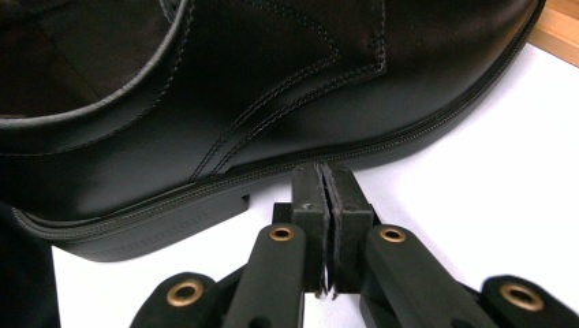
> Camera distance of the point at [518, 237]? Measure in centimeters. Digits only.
12.2
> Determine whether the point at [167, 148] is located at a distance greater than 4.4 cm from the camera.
Yes.
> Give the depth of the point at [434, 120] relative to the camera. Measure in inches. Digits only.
4.6
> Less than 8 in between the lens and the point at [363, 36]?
Yes.
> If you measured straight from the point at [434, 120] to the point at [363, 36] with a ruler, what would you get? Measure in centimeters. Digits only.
4.8
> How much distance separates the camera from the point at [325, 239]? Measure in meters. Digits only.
0.076
